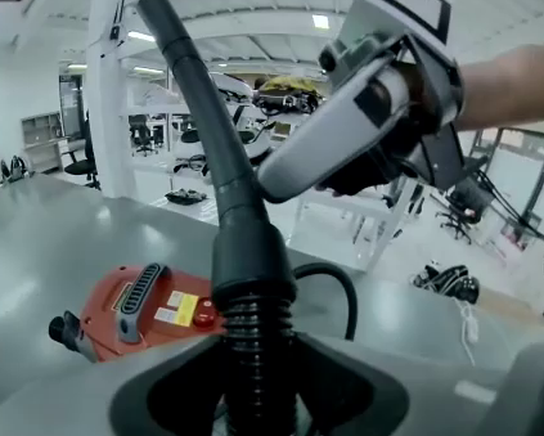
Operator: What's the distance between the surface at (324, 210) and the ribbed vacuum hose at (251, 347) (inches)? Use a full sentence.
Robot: The distance from the surface at (324, 210) to the ribbed vacuum hose at (251, 347) is 90.8 inches.
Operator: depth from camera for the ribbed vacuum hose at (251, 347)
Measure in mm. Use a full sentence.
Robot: Relative to the camera, the ribbed vacuum hose at (251, 347) sits at a depth of 86 millimetres.
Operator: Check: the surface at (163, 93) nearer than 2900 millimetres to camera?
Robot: Yes
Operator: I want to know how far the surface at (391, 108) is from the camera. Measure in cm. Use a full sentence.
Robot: The range from the camera to the surface at (391, 108) is 8.8 centimetres.
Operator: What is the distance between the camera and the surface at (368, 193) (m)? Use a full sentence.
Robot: Relative to the camera, the surface at (368, 193) sits at a depth of 1.158 metres.
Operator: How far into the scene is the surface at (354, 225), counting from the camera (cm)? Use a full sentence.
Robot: From where the picture was taken, the surface at (354, 225) is about 171.4 centimetres away.
